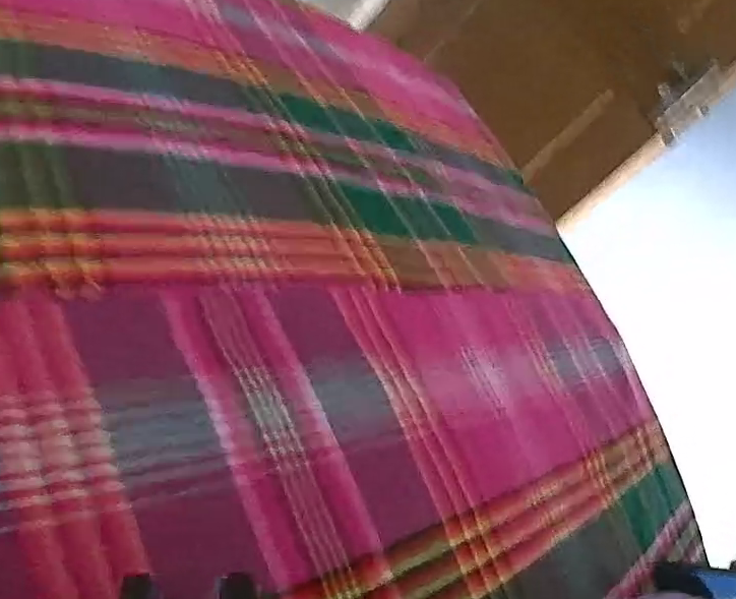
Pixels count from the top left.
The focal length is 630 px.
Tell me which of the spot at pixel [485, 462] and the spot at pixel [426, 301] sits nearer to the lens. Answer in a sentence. The closer one is the spot at pixel [485, 462].
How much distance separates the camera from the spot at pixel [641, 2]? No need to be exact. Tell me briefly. Close to 108 cm.
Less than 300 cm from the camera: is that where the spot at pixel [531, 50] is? yes
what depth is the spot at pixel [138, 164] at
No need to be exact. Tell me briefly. Approximately 23 cm.
